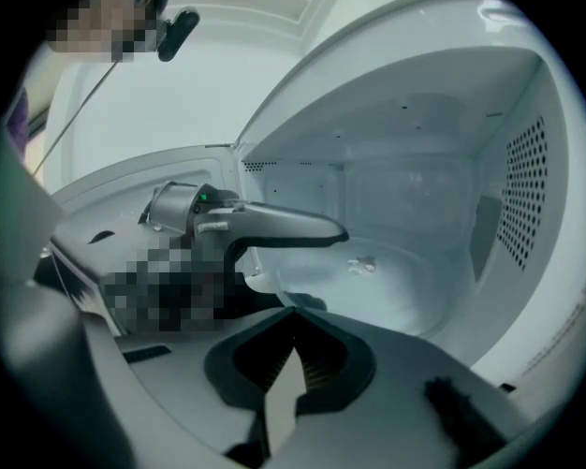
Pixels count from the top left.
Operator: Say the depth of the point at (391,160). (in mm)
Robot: 233mm
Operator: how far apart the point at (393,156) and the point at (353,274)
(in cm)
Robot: 23.8cm
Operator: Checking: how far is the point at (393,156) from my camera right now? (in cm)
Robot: 22.0cm
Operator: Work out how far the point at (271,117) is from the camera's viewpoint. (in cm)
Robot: 10.2cm
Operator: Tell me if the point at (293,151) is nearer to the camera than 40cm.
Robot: Yes
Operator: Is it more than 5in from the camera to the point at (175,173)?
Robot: Yes
